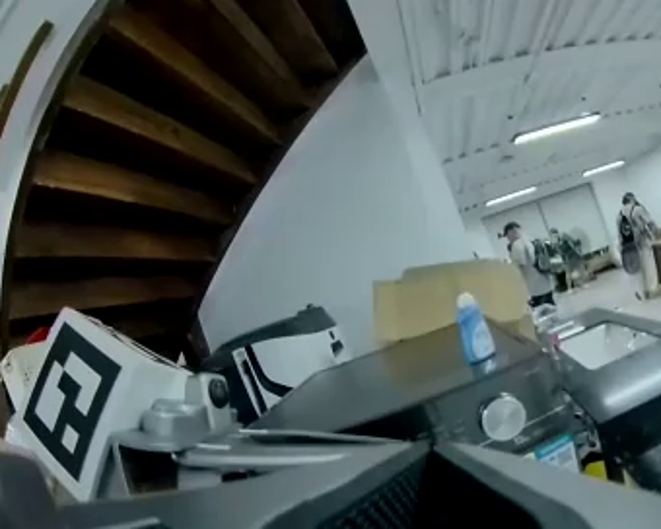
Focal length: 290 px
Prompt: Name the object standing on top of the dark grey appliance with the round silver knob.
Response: a blue bottle with a white cap

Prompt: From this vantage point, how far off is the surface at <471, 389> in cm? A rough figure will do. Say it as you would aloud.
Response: Thirty-three centimetres.

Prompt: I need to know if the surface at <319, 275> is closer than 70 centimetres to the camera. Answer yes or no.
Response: No.

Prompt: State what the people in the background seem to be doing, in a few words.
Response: standing around wearing backpacks

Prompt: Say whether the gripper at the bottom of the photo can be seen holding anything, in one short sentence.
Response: No held object can be seen in the gripper.

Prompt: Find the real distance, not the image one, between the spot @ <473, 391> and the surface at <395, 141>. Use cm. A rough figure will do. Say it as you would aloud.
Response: One hundred fifty-eight centimetres.

